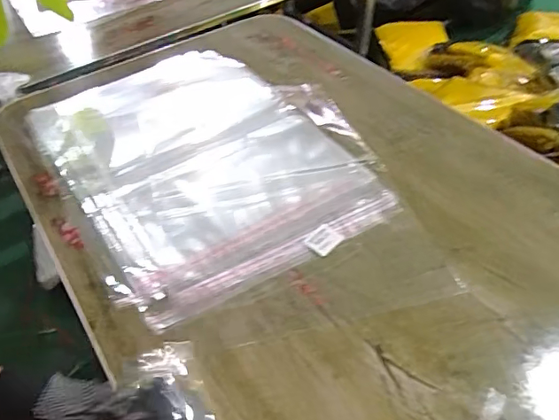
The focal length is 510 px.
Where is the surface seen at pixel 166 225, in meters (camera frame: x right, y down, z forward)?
(-0.140, 0.019, 0.618)

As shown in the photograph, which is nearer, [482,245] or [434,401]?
[434,401]

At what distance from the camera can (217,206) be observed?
0.644 meters

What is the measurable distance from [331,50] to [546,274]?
0.520 meters

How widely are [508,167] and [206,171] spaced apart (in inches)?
15.32

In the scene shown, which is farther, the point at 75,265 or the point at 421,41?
the point at 421,41

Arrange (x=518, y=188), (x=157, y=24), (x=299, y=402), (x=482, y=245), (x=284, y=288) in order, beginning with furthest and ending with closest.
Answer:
(x=157, y=24) > (x=518, y=188) > (x=482, y=245) > (x=284, y=288) > (x=299, y=402)

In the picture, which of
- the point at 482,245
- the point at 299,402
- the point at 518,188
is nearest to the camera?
the point at 299,402

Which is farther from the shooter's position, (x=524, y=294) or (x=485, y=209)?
(x=485, y=209)

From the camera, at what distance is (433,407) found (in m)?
0.477

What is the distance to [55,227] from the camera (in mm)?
618

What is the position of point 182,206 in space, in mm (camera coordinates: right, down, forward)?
(-124, -4, 641)

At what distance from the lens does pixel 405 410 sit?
0.474 meters

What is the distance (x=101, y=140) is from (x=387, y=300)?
45.0 centimetres

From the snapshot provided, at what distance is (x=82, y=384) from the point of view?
15.62 inches

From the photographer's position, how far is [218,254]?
591 mm

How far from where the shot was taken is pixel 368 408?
47.5 cm

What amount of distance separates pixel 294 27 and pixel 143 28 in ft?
1.016

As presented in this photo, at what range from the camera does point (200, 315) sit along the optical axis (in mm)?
533

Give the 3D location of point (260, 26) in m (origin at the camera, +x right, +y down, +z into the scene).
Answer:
(-0.039, -0.361, 0.985)

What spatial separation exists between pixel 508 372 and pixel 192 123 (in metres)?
0.508

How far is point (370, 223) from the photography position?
629mm

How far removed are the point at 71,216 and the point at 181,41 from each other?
0.494m
